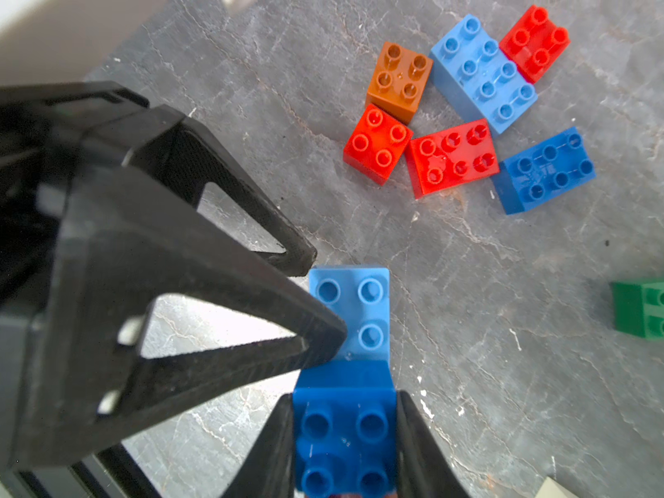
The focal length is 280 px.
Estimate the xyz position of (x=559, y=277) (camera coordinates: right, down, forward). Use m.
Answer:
(0.153, 0.017, 0.180)

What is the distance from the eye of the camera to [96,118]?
0.229 ft

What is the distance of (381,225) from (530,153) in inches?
3.85

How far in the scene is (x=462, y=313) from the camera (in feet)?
0.600

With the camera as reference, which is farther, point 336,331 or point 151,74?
point 151,74

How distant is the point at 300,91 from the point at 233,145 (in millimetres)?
56

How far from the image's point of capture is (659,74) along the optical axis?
17.7cm

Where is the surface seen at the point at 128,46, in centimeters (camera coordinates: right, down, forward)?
(-13.5, -12.5, 19.0)

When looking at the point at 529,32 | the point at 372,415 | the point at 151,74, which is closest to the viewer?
the point at 372,415

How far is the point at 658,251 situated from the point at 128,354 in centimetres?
28.9

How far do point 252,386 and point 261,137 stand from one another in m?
0.154

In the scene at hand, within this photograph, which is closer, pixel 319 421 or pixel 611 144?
pixel 319 421

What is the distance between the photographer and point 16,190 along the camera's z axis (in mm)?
59

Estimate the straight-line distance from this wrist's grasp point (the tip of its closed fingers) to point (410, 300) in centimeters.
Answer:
10.3

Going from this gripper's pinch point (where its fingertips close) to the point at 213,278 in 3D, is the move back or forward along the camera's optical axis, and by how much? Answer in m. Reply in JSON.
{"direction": "back", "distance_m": 0.033}

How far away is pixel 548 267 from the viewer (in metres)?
0.180

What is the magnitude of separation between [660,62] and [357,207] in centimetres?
22.2

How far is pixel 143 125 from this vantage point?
8.2cm

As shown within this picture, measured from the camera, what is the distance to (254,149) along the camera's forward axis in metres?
0.188

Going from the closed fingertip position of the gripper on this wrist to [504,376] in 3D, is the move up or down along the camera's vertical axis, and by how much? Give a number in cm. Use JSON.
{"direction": "down", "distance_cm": 2.9}

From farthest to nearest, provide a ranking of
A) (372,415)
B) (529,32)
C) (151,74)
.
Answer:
(151,74), (529,32), (372,415)

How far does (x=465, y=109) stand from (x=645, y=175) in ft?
0.429

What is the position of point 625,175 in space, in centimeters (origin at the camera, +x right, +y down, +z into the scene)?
(19.7, -4.6, 17.8)

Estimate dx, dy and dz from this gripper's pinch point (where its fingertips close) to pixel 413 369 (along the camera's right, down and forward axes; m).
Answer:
(0.050, 0.025, 0.089)

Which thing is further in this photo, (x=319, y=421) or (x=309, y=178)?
(x=309, y=178)

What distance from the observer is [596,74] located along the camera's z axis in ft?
0.586

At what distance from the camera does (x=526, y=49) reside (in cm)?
16.3
